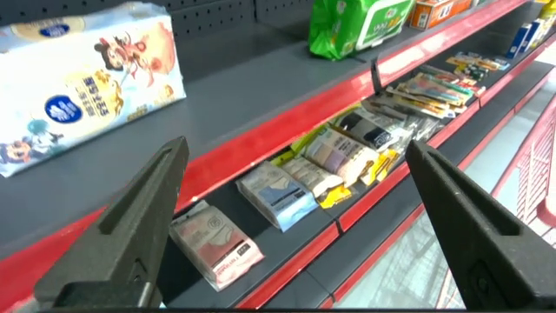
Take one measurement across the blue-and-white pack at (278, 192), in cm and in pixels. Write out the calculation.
Physical size ≈ 12.8 cm
Edges: (260, 211), (293, 178)
Size in pixels = √((293 − 260)² + (211 − 178)²) = 47 px
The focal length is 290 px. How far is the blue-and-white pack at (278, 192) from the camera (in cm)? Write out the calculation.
Distance from the camera = focal length × physical size ÷ size in pixels = 290 × 12.8 ÷ 47 = 79.0 cm
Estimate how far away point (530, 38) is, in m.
1.350
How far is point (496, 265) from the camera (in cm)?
7.8
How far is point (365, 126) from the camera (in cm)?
85.7
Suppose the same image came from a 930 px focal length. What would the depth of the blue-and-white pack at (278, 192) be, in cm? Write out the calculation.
Distance from the camera = focal length × physical size ÷ size in pixels = 930 × 12.8 ÷ 47 = 253.3 cm
